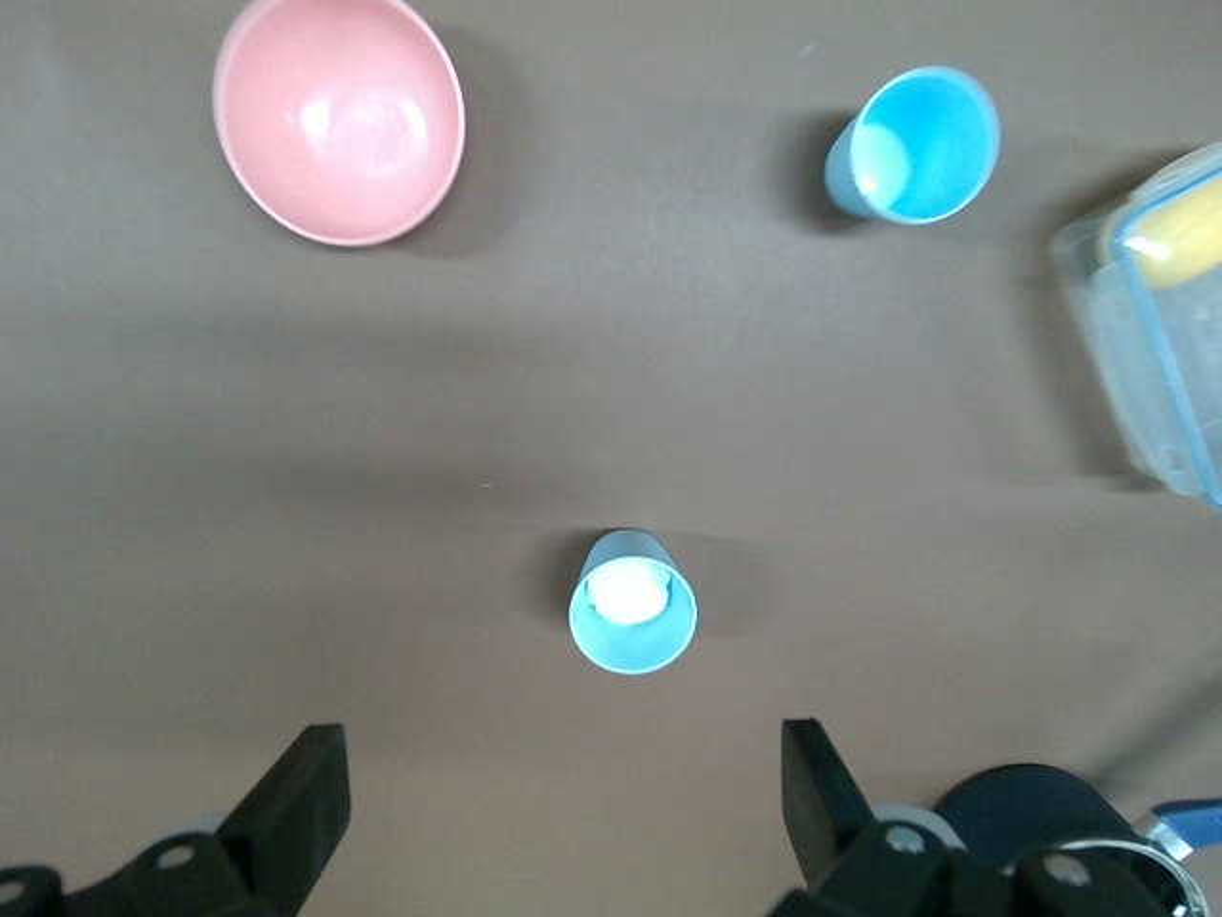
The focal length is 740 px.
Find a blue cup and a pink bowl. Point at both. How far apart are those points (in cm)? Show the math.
Blue cup: at (913, 157), depth ~ 45.0 cm
Pink bowl: at (337, 96), depth ~ 42.9 cm
Offset in the image plane ~ 34.7 cm
Depth offset = 45.0 - 42.9 = 2.1 cm
Straight-line distance = sqrt(offset in the image plane**2 + depth offset**2) = sqrt(34.7**2 + 2.1**2) = 34.8 cm
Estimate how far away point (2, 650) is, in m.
0.525
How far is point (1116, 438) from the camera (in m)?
0.506
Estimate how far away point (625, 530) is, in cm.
51.4
